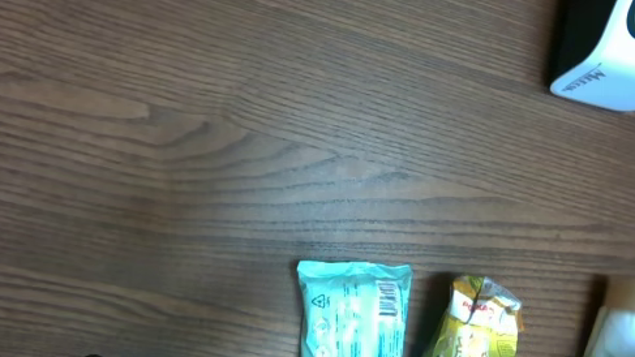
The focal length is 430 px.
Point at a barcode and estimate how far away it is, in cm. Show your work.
Position in the image: (386, 287)
Edges: (388, 282), (388, 315)
Size in the image = 315 - 282 = 33 px
True size ≈ 2.3 cm
Distance from the camera = focal length * true size / size in the image = 430 * 2.3 / 33 = 30.0 cm
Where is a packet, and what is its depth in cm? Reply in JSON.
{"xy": [355, 292], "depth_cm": 28.9}
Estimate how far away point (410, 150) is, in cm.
31.7
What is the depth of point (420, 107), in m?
0.318
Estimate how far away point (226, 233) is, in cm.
29.4
